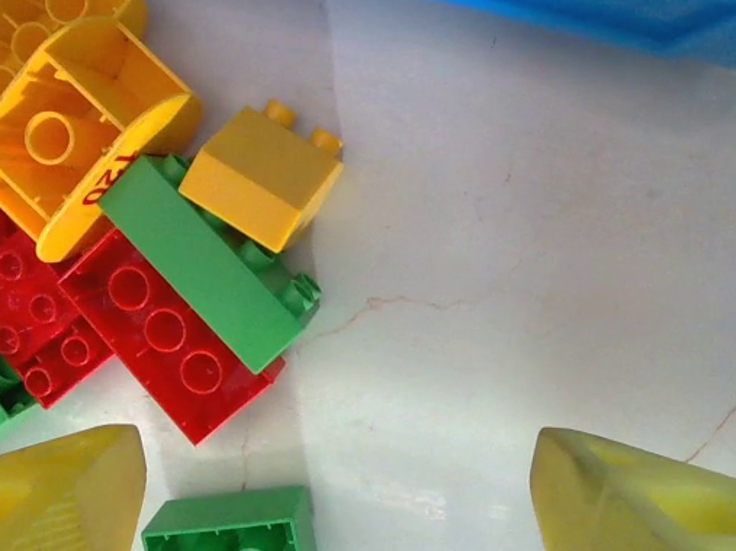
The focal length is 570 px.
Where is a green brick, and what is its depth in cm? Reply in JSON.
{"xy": [238, 286], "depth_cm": 15.0}
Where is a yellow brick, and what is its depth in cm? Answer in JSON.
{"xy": [262, 177], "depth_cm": 14.8}
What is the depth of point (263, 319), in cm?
15.0
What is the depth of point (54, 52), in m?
0.14
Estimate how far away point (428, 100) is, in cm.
17.0
